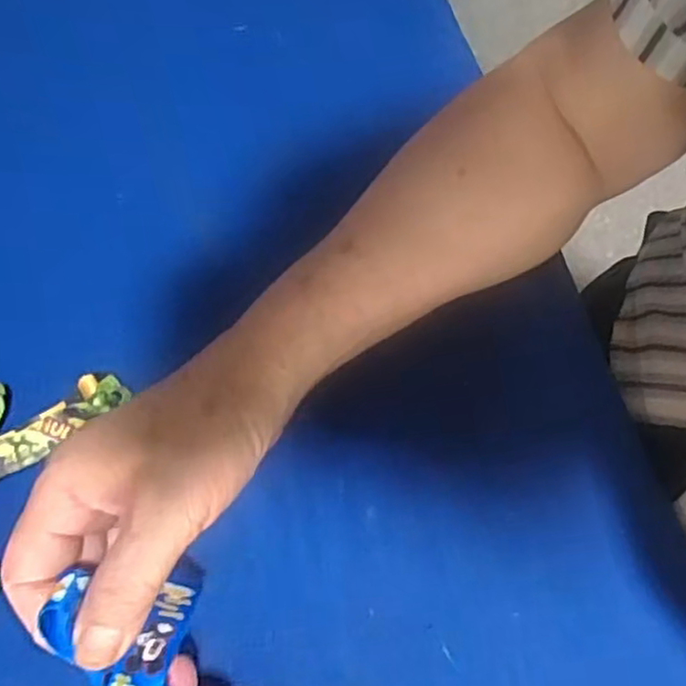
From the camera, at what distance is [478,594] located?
1.061 feet

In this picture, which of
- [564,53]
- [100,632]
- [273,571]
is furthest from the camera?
[273,571]

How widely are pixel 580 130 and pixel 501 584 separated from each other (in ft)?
0.761

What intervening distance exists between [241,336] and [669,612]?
0.794 feet

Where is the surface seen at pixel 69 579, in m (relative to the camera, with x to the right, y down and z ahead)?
(-0.100, 0.087, 0.273)

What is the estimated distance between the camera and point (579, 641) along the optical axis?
308mm

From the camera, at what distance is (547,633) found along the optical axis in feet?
1.024

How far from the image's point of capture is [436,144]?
312 mm

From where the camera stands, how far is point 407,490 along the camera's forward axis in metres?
0.348

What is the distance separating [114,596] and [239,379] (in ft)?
0.288

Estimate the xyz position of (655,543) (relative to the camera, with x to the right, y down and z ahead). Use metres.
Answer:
(0.160, 0.102, 0.323)

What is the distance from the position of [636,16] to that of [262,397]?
0.226 metres

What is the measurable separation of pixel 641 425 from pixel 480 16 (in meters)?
1.300

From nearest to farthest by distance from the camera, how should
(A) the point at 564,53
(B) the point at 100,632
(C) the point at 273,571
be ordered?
(B) the point at 100,632, (A) the point at 564,53, (C) the point at 273,571

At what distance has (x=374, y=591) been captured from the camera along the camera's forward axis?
1.081ft

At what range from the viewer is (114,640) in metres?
0.270

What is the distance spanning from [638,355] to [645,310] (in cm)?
3.1

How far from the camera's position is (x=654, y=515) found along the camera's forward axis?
1.074 feet

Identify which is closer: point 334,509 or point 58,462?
point 58,462

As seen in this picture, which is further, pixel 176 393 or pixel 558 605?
pixel 558 605

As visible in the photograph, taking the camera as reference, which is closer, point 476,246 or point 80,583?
point 80,583

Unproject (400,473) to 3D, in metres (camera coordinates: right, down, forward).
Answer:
(0.032, 0.068, 0.352)

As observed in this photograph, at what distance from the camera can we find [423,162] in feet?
1.019
